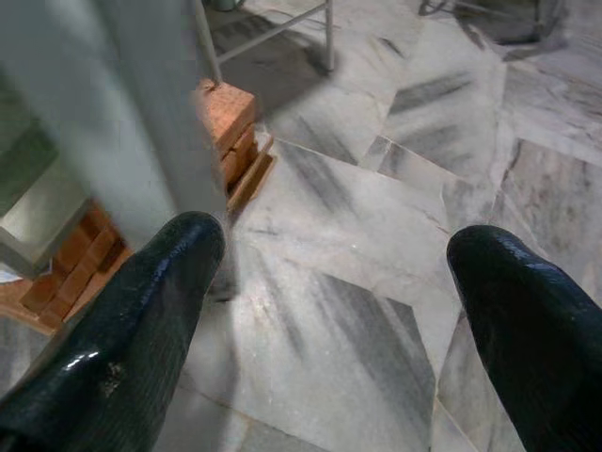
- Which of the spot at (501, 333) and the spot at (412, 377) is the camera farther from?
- the spot at (412, 377)
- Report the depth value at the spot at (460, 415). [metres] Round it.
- 0.69 metres
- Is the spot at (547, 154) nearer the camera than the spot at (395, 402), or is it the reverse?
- the spot at (395, 402)
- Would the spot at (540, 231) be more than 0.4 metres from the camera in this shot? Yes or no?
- yes
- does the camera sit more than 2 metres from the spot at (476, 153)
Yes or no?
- no
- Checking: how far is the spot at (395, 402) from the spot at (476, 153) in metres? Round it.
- 0.67 metres
